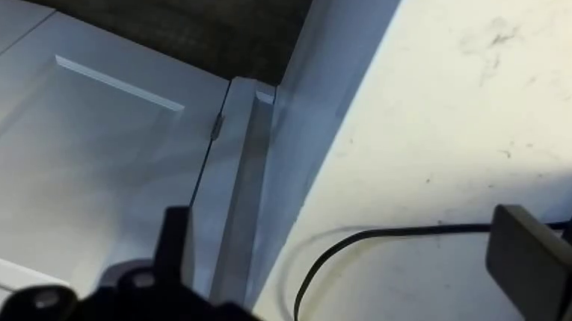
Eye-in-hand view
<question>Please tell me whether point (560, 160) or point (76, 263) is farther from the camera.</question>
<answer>point (76, 263)</answer>
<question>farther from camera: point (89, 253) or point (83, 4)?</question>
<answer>point (83, 4)</answer>
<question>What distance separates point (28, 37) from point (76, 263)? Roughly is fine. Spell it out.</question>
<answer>seventy centimetres</answer>
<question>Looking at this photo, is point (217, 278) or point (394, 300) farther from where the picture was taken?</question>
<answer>point (217, 278)</answer>
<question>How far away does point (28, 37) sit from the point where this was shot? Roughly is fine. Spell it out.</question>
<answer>one hundred twenty-one centimetres</answer>
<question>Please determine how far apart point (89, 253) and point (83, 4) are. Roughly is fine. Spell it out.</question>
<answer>eighty-one centimetres</answer>
